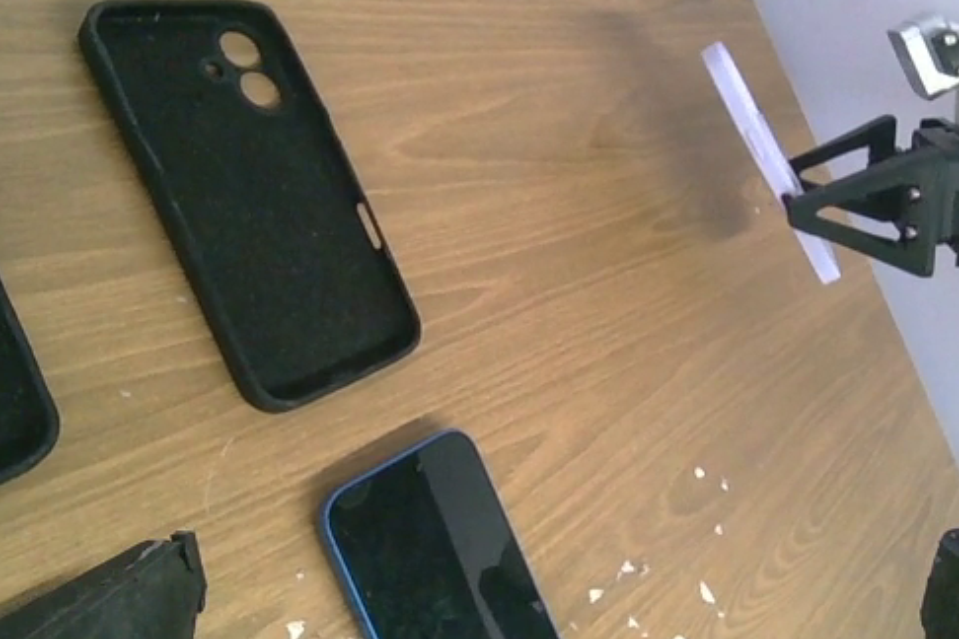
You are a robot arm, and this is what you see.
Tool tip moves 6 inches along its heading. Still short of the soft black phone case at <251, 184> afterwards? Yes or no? Yes.
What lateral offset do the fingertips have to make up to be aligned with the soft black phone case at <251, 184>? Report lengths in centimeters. Should be 11.0 centimeters left.
